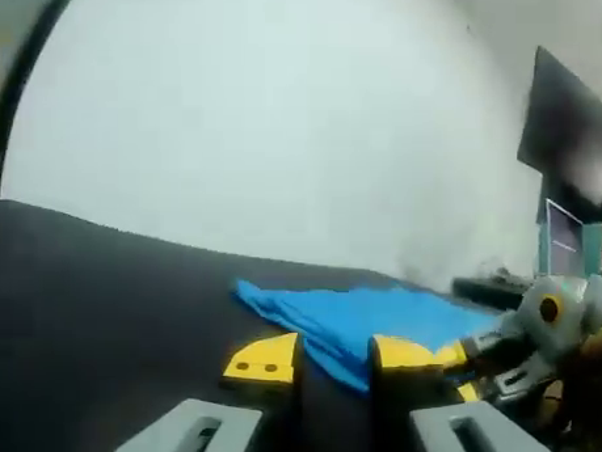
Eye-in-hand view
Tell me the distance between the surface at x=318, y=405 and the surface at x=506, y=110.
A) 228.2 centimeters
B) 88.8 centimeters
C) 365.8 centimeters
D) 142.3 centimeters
A
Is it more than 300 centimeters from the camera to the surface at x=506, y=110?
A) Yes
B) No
B
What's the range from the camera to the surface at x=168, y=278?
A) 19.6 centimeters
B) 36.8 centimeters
B
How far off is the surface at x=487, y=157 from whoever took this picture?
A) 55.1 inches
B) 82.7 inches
A
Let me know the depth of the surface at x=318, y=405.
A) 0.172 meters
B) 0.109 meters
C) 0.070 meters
A
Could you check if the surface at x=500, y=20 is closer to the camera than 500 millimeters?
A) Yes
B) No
B
